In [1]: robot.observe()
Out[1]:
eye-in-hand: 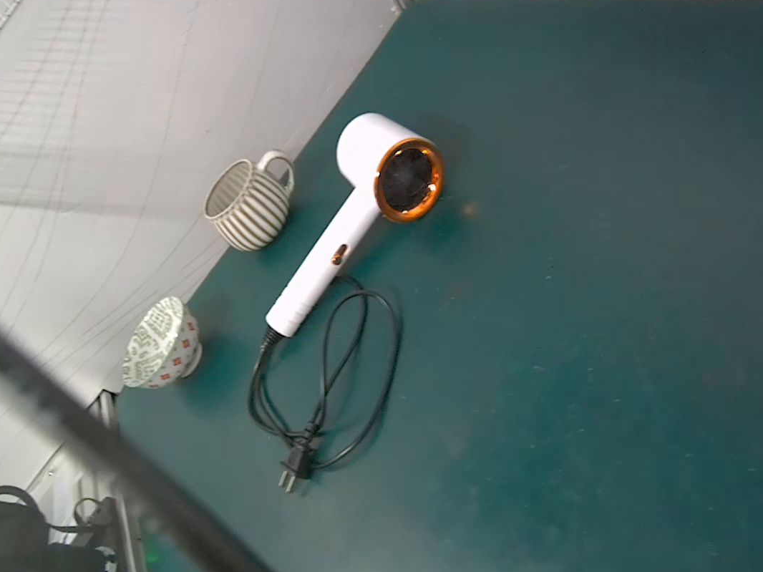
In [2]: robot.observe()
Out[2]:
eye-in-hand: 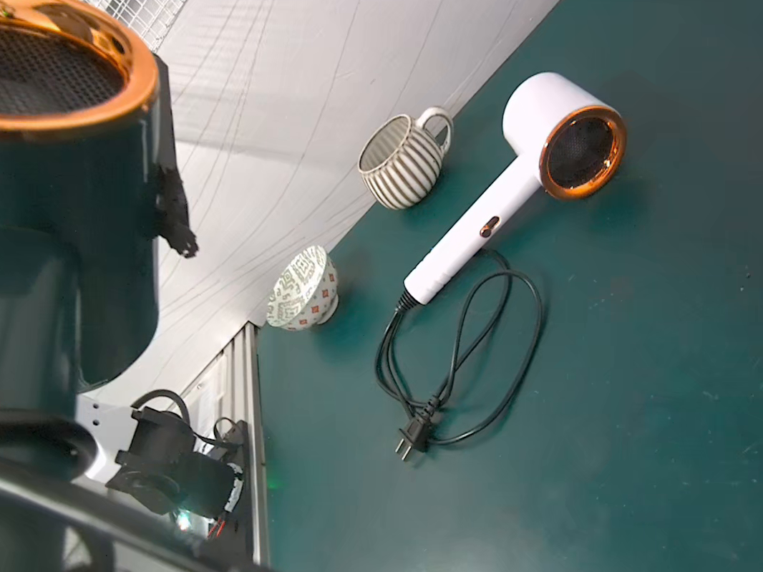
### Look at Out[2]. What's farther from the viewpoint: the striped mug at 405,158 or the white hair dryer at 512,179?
the striped mug

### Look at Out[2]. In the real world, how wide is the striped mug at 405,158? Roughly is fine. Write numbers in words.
fourteen centimetres

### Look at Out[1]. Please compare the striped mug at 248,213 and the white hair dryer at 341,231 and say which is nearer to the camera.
the white hair dryer

